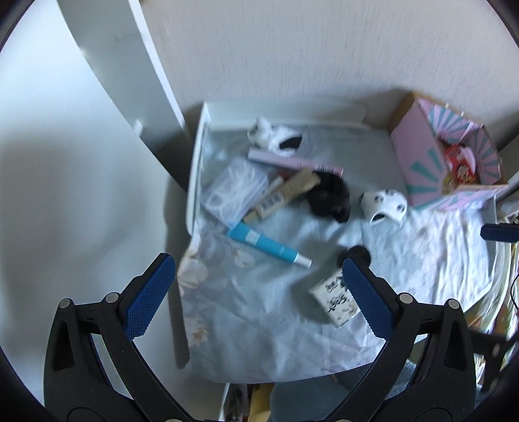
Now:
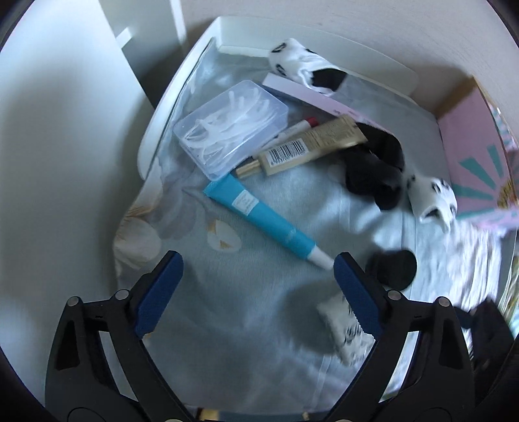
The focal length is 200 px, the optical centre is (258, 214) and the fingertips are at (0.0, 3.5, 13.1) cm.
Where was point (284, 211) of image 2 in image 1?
[276, 237]
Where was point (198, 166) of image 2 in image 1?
[220, 220]
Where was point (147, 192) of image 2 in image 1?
[194, 242]
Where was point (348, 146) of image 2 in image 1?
[308, 190]
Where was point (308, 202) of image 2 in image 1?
[290, 228]
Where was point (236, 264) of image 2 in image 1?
[254, 273]
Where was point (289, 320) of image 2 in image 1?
[293, 302]
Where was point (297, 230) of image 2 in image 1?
[286, 246]
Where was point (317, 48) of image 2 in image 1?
[281, 111]
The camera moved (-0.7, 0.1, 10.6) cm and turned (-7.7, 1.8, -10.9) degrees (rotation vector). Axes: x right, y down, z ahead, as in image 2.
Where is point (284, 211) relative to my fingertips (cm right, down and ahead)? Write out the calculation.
Same point in image 1: (276, 237)
Lens distortion: small
Corrected for the turn = (276, 237) rotated by (7.7, -1.8, 10.9) degrees = (268, 213)
Shift in x = 268 - 284 = -16 px
Pixels from centre = 268 - 258 = 10 px
Depth = (focal length * move right - pixels from centre * move ahead) / shift = (200 * (-0.7) - 10 * 10.6) / (-16) = (-140 - 106) / (-16) = -246 / (-16) = 15.4 cm
Right of the camera = (x - centre x) * depth / focal length = (284 - 258) * 15.4 / 200 = 2.0 cm
Down from the camera = (y - centre y) * depth / focal length = (211 - 214) * 15.4 / 200 = -0.2 cm
Offset = (right, down, depth) - fingertips = (2.0, -0.2, 15.4) - (0.0, 3.5, 13.1) = (2.0, -3.7, 2.3) cm
Would the fingertips close on that exact spot? no
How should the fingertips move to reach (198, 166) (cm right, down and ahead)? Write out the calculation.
Same point in image 1: (220, 220)
Lens distortion: too large to triangulate
Estimated depth ~ 15.5 cm
Right of the camera ~ -4.9 cm
Down from the camera ~ -3.9 cm
Offset = (right, down, depth) - fingertips = (-4.9, -3.9, 15.5) - (0.0, 3.5, 13.1) = (-4.9, -7.4, 2.4) cm
Would the fingertips close on that exact spot? no
